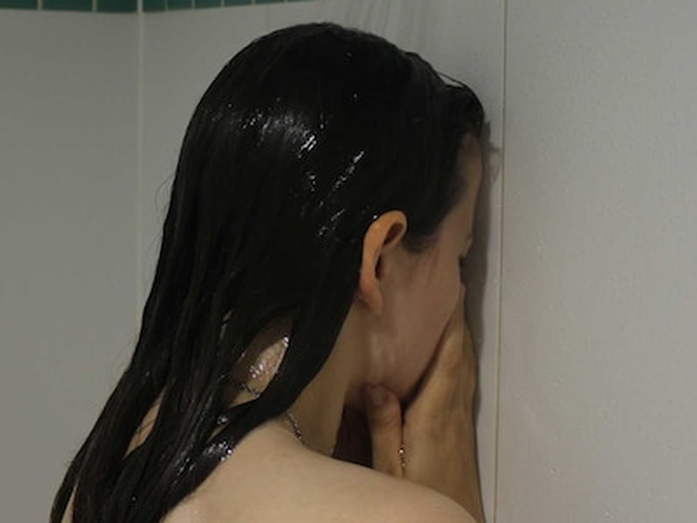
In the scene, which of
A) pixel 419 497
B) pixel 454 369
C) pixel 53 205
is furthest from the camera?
pixel 53 205

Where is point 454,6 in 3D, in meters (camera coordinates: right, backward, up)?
(0.11, -1.48, 0.26)

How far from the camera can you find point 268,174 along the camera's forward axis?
1294 millimetres

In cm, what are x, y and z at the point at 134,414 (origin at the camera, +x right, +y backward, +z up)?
(-19, -133, -14)

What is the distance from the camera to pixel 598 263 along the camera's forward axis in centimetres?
132

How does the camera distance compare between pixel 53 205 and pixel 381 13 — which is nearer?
pixel 381 13

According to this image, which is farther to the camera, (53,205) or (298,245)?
(53,205)

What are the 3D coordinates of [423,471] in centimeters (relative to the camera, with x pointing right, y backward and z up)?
(7, -146, -20)

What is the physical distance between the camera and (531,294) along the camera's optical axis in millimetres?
1404

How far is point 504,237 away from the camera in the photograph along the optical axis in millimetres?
1430

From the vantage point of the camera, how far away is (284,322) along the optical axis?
132 centimetres

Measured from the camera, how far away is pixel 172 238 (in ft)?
4.40

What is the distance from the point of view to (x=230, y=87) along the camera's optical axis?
4.35ft

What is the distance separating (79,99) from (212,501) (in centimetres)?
93

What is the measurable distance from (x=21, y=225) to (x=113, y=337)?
223 mm

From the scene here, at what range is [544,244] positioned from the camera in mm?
1384

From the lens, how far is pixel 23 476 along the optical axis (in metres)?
2.03

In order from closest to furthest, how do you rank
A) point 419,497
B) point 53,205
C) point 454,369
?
point 419,497
point 454,369
point 53,205

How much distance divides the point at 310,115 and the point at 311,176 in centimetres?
5

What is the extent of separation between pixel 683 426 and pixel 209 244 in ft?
1.40

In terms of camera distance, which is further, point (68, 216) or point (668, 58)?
point (68, 216)

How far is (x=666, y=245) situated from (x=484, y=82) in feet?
0.94

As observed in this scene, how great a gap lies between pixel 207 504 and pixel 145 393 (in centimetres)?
15
